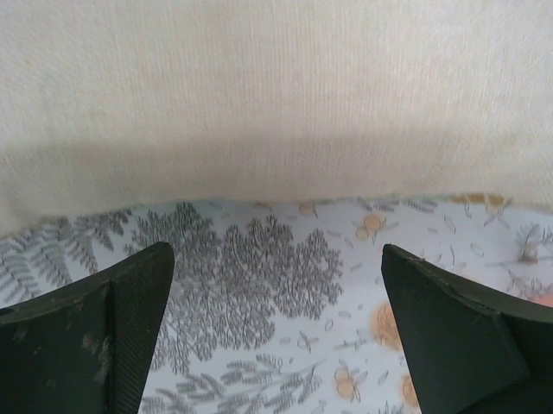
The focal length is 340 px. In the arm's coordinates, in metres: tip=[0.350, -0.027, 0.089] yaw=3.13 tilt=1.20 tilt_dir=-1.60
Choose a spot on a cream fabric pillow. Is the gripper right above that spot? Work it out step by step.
Cream fabric pillow: pixel (276, 96)
Spot straight below the gripper: (271, 275)
Gap right in the picture ≈ -0.002 m
Gap up in the picture ≈ 0.051 m
Picture right, in the arm's axes = (cos(yaw), sin(yaw)) = (cos(3.13), sin(3.13)) = (-1.000, 0.012)
Picture up, in the arm's axes = (-sin(yaw), cos(yaw)) = (-0.012, -1.000)
Move = gap right × picture right + gap up × picture up = -0.002 × (-1.000, 0.012) + 0.051 × (-0.012, -1.000) = (0.001, -0.051) m
Goal = tip + move = (0.350, -0.027) + (0.001, -0.051) = (0.351, -0.078) m
Distance to move = √(0.001² + (-0.051)²) = 0.051 m
Lined up (within 0.02 m)? 0.051 ≥ 0.02, so no
